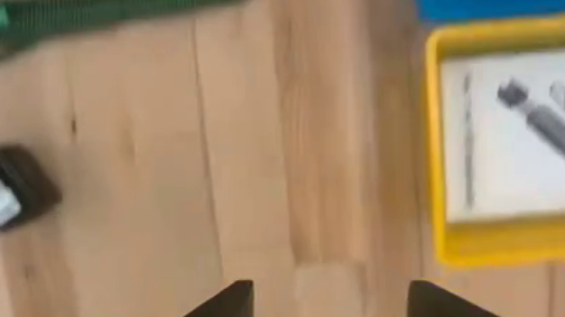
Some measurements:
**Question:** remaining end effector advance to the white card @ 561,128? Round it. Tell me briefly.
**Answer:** Around 0.14 metres to go.

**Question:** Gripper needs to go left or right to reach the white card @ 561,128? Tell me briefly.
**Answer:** right

